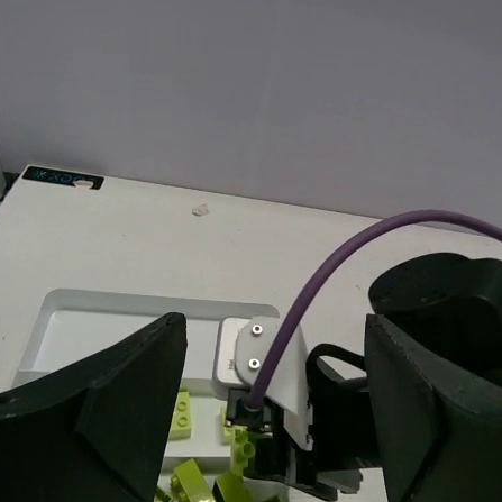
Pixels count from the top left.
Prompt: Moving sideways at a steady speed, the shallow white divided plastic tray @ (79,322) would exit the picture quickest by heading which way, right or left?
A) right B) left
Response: B

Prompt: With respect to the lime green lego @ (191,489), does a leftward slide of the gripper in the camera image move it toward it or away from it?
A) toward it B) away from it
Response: A

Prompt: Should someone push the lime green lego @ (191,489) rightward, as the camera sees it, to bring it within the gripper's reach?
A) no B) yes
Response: B

